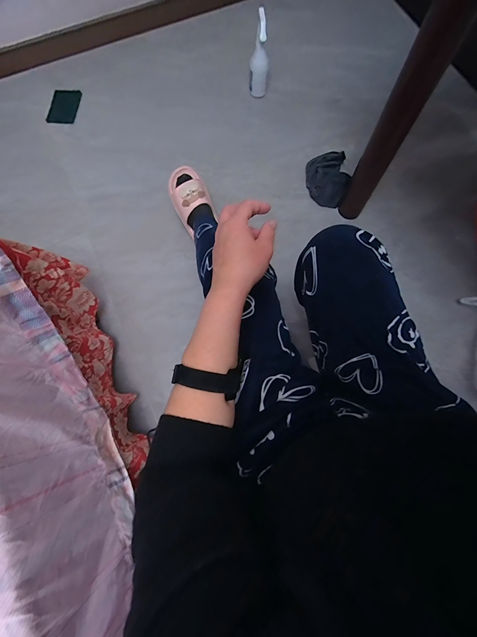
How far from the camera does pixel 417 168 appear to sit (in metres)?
0.976

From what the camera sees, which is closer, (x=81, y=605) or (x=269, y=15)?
(x=81, y=605)

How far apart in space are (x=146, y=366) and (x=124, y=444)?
0.215 metres

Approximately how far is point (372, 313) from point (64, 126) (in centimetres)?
125.7

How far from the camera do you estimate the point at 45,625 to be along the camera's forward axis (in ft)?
0.984

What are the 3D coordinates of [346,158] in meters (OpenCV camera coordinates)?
(0.380, -0.566, 0.989)

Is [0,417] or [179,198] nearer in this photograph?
[0,417]

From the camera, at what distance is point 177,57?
3.498ft

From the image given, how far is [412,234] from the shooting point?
0.933 meters

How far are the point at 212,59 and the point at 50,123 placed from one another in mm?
649

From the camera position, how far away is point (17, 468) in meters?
0.354

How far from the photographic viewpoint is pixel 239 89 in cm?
106.5

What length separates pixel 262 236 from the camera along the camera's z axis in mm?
342

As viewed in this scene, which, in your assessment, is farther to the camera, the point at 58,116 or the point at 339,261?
the point at 58,116

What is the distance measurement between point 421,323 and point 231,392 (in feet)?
2.506

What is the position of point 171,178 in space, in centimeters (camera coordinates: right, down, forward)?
(-19.7, -41.1, 82.6)

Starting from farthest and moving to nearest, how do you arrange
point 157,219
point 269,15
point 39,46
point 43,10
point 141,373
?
point 269,15 > point 39,46 > point 43,10 > point 157,219 > point 141,373

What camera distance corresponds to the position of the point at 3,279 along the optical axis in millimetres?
452

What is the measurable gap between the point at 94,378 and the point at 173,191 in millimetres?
564

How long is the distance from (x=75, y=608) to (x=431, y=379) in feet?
1.766

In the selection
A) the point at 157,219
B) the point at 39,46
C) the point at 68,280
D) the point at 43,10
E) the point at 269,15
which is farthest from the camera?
the point at 269,15

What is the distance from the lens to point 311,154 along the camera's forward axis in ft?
3.382

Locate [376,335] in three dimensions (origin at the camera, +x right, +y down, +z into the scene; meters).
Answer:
(0.190, 0.023, 0.387)
